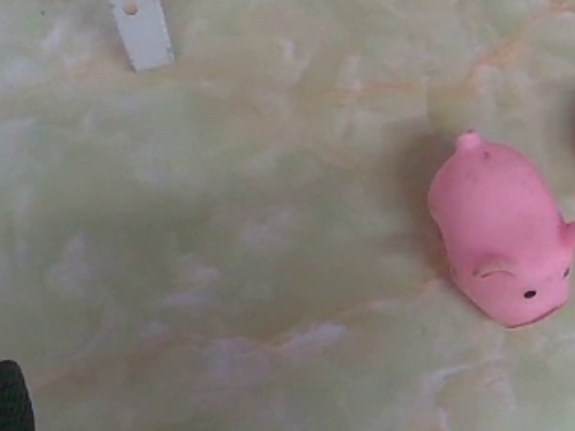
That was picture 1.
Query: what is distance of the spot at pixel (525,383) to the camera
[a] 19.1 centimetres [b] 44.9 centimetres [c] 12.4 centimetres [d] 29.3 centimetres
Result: a
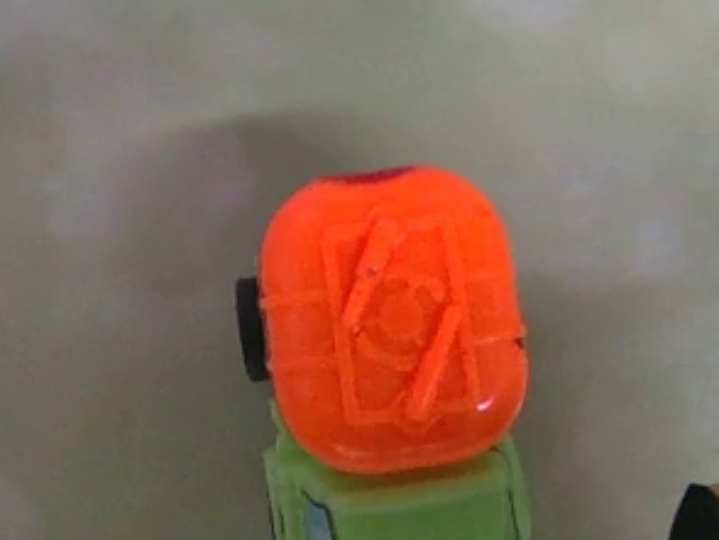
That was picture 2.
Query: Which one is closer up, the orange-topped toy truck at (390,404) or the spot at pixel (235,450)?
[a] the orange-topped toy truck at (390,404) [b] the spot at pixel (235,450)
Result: a
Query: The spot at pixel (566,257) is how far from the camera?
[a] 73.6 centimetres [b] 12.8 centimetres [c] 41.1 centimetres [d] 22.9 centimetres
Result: b
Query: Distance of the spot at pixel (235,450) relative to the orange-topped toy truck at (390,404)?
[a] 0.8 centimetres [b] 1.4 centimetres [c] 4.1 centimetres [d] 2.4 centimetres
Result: c
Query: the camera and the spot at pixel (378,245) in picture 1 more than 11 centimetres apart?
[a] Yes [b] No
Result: a
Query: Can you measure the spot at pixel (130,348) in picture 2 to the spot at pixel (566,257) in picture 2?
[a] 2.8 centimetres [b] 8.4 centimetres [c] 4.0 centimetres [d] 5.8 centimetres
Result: d
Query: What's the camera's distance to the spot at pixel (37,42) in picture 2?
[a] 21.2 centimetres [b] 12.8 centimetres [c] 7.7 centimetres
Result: b
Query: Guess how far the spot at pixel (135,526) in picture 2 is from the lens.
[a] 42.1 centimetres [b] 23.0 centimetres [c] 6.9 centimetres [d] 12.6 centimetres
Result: d
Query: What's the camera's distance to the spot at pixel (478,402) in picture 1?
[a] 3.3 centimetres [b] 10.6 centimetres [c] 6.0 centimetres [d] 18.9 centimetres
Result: d
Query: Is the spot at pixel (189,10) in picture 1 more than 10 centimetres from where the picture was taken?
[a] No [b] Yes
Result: b
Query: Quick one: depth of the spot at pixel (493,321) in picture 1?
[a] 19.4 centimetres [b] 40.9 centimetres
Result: a
